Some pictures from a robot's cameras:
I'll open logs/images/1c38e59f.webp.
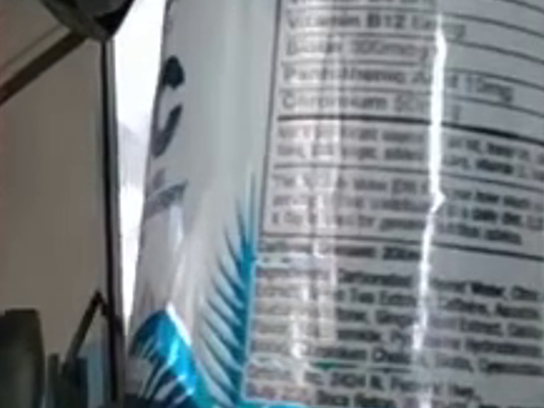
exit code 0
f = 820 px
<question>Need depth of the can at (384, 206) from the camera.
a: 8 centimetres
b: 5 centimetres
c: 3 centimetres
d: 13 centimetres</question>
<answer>a</answer>
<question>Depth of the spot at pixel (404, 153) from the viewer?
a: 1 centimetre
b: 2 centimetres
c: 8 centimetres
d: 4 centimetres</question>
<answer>c</answer>
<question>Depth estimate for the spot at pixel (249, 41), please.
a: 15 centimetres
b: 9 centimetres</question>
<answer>b</answer>
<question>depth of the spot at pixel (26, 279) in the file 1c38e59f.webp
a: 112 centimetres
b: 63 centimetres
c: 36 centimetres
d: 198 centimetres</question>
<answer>d</answer>
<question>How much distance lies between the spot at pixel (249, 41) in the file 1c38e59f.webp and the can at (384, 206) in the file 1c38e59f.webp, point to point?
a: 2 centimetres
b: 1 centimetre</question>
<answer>a</answer>
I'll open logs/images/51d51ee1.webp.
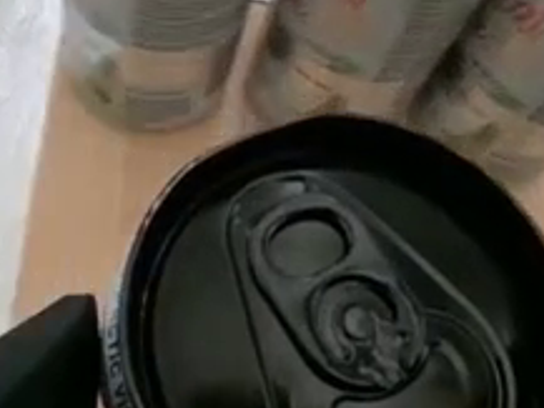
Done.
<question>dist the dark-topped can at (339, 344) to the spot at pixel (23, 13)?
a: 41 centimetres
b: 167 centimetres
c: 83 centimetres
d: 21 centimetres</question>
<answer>a</answer>
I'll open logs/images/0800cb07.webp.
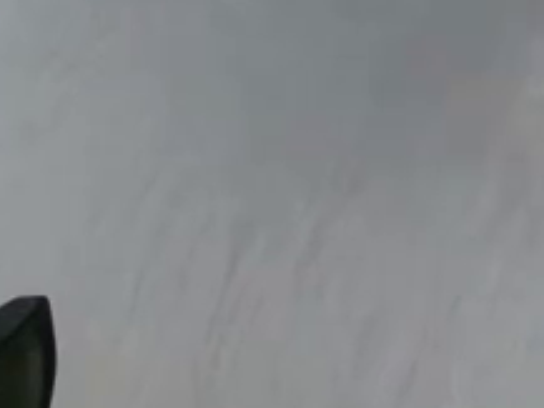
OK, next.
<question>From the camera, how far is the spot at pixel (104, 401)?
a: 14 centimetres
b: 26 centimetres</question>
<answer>b</answer>
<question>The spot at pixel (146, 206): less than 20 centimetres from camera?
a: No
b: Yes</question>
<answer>a</answer>
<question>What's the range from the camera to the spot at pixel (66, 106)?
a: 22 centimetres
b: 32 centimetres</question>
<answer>b</answer>
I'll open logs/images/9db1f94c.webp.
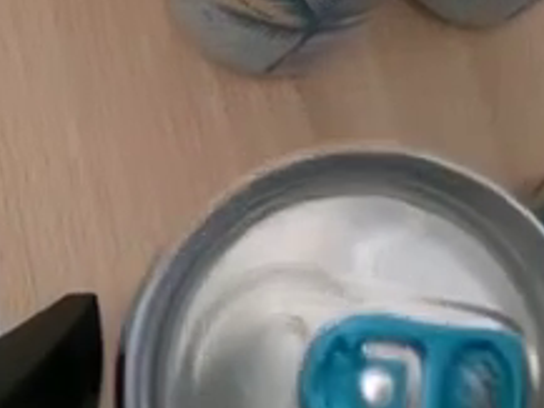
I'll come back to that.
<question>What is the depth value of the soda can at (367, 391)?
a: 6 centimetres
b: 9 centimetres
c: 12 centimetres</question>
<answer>b</answer>
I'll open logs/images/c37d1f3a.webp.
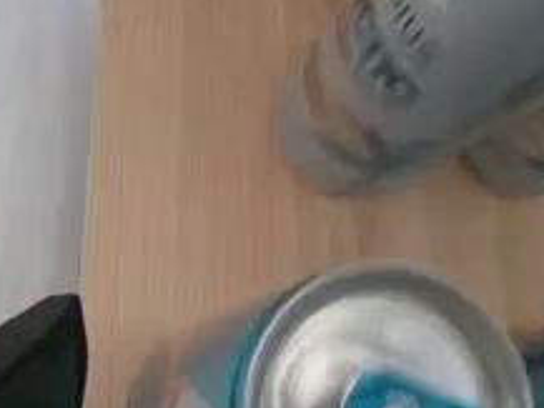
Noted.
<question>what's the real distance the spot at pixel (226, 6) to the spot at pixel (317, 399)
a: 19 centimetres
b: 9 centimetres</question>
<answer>a</answer>
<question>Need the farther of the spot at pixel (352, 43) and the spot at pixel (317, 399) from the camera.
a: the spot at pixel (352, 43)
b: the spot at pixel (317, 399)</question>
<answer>a</answer>
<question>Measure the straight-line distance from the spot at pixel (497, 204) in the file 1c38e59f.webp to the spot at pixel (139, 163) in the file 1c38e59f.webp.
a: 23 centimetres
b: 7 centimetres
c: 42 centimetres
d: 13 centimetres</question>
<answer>c</answer>
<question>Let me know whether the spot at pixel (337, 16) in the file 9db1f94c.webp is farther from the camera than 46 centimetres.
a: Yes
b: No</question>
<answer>b</answer>
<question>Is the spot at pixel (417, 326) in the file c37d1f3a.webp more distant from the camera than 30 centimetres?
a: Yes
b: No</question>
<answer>b</answer>
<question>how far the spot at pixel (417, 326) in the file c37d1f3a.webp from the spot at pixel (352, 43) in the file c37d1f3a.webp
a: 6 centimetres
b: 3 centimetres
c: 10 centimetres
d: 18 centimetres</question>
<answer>c</answer>
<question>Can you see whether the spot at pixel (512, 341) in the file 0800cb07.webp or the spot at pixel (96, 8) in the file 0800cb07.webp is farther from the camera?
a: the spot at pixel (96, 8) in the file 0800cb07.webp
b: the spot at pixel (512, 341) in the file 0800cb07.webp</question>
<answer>a</answer>
